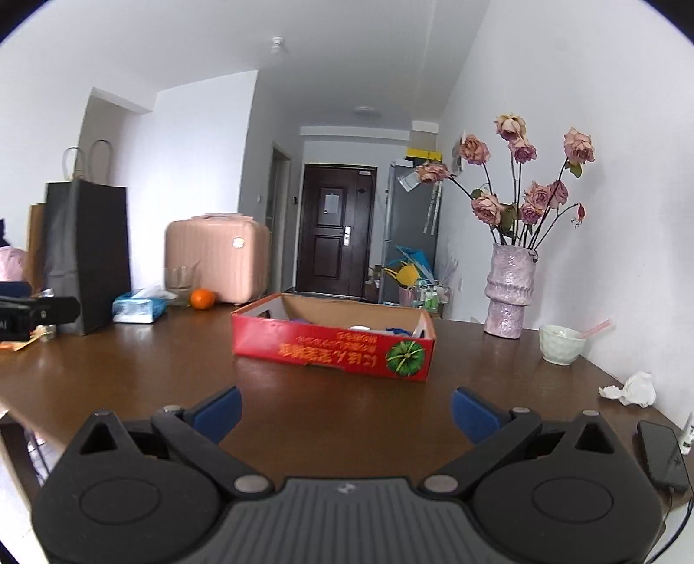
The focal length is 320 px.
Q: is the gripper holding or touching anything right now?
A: no, its jaws are open with nothing between them.
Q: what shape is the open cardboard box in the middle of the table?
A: it's a shallow rectangular box.
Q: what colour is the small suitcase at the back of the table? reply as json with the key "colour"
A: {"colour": "pink"}
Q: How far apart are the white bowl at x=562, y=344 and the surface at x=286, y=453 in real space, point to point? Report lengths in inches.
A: approx 22.1 inches
